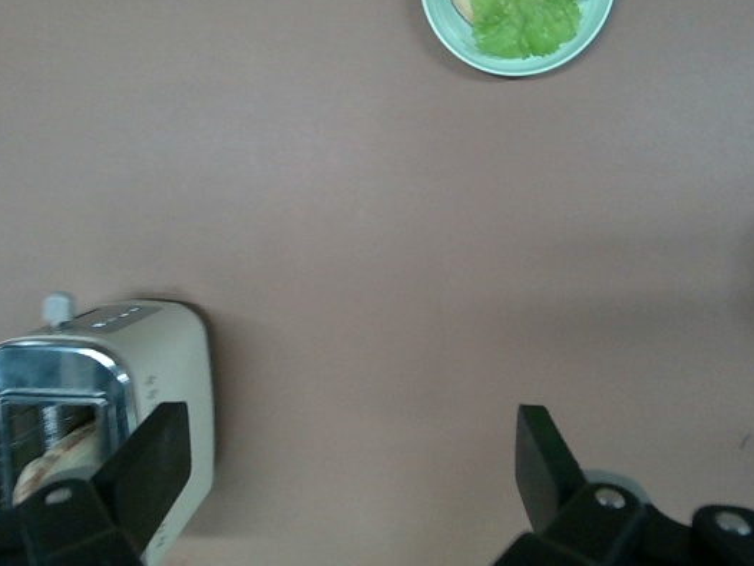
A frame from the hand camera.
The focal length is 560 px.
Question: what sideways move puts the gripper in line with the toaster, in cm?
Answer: 26.8 cm to the left

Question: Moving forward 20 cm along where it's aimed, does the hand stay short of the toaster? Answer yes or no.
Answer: yes

